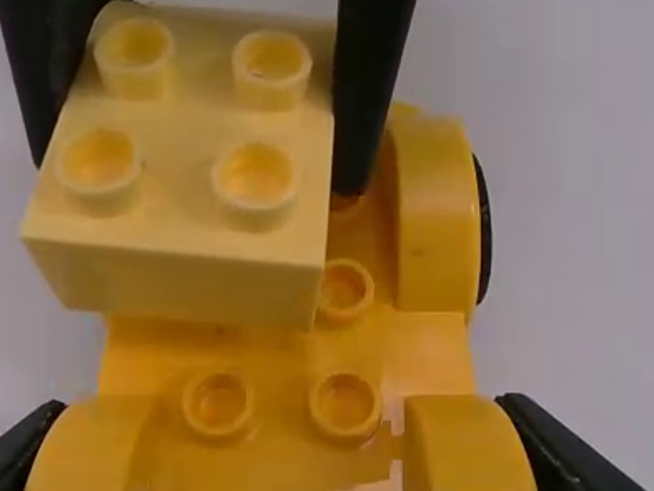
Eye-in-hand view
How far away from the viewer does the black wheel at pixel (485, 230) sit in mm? approx. 98 mm
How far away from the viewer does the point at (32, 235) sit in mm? approx. 67 mm
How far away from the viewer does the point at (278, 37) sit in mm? approx. 78 mm
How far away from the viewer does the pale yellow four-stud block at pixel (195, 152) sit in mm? approx. 73 mm
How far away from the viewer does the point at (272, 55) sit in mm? approx. 78 mm
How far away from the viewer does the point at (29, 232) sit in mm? approx. 67 mm
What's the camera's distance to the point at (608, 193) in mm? approx. 132 mm
